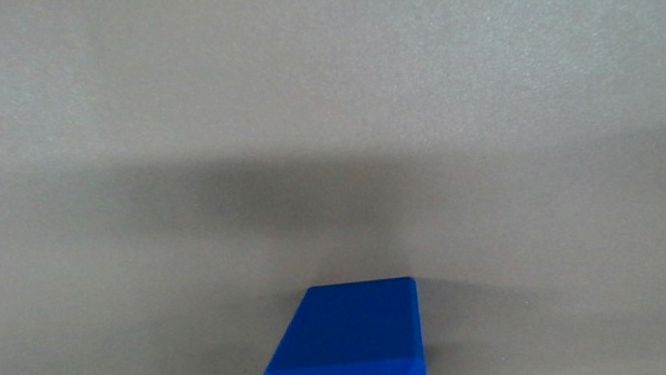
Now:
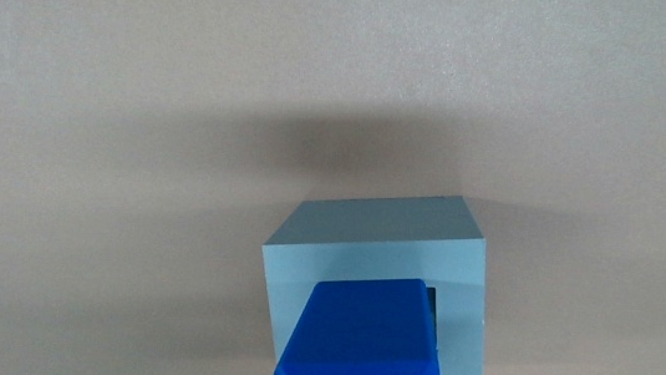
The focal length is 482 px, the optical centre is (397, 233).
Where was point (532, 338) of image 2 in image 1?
out of view
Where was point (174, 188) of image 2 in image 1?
[584, 107]
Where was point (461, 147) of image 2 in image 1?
out of view
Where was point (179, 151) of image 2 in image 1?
[598, 48]
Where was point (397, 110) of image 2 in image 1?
out of view
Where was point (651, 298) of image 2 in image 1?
out of view
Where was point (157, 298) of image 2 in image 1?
[536, 280]
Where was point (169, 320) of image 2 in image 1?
[550, 312]
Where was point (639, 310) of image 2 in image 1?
out of view
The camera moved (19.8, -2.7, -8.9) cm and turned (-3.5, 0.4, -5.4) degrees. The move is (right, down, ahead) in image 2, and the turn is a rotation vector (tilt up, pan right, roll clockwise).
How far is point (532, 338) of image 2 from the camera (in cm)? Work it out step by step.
Match in image 1: out of view, so can't triangulate
Depth ≈ 29.1 cm
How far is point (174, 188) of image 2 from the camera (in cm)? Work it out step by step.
Match in image 1: (584, 107)
Lens distortion: small
With the camera's turn undone = (584, 107) rotated by (3.5, -0.4, 5.4) degrees = (596, 94)
Parallax in x = 596 - 174 = 422 px
Pixels from centre = 596 - 397 = 199 px
Depth = (focal length × move right - pixels from centre × move ahead) / parallax = (482 × 19.8 - 199 × (-8.9)) / 422 = (9543.6 - (-1771.1)) / 422 = 11314.7 / 422 = 26.8 cm
